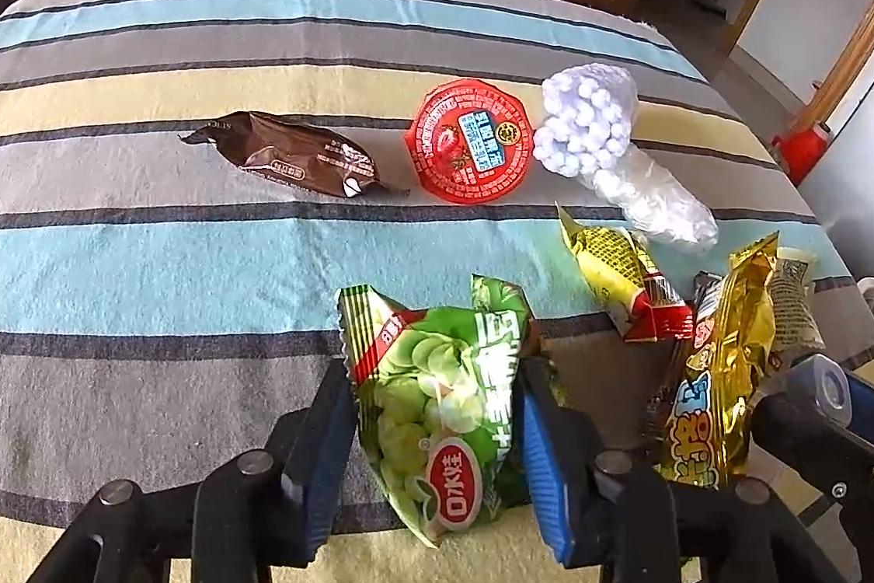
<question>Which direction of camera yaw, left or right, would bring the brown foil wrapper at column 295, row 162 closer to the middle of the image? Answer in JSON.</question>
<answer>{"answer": "left"}</answer>
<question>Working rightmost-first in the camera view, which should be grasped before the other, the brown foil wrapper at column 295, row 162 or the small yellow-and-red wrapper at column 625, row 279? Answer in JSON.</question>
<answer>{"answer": "the small yellow-and-red wrapper"}</answer>
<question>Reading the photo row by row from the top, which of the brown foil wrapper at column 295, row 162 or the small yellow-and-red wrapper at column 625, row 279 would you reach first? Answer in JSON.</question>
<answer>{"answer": "the brown foil wrapper"}</answer>
